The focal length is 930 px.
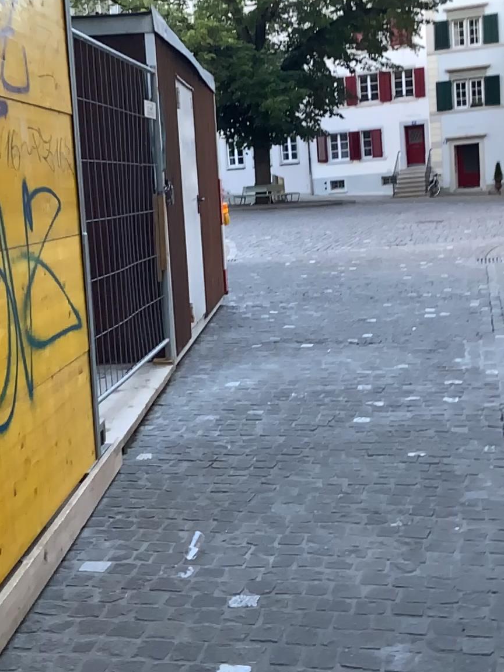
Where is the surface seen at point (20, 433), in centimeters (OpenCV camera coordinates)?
(-77, 32, 311)

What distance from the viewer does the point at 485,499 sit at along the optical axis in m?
3.70

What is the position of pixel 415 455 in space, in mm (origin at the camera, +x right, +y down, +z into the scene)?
(738, 542, 4207)

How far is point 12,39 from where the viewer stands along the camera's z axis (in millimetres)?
3182

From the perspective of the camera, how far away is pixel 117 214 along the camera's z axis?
15.8 feet

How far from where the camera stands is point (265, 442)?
4511 mm

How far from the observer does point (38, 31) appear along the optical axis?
3431 millimetres

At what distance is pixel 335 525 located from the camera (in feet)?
11.5

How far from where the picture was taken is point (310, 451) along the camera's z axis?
4352 mm

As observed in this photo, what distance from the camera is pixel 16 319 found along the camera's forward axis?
3106 mm

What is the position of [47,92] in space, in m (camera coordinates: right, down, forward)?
(-0.78, -0.92, 3.52)

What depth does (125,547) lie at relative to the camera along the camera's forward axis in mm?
3442
